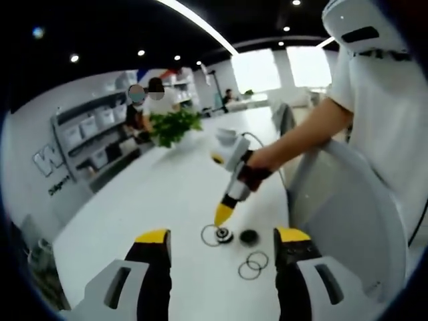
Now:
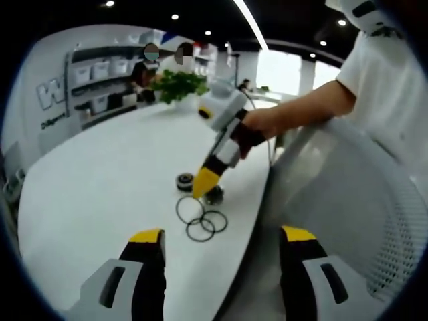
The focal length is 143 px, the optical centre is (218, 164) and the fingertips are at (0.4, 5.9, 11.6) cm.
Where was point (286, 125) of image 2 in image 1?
[288, 157]
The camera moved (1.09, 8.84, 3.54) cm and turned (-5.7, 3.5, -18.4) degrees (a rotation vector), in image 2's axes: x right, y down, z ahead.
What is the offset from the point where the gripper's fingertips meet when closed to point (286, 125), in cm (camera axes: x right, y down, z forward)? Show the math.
Match in image 1: (288, 157)
Lens distortion: too large to triangulate
Estimated depth ≈ 24.3 cm
Right of the camera ≈ 12.9 cm
Down from the camera ≈ -7.5 cm
From the fingertips = (right, down, depth) - fingertips = (12.9, -7.5, 24.3) - (0.4, 5.9, 11.6) = (12.5, -13.4, 12.7) cm
Between the fingers? no
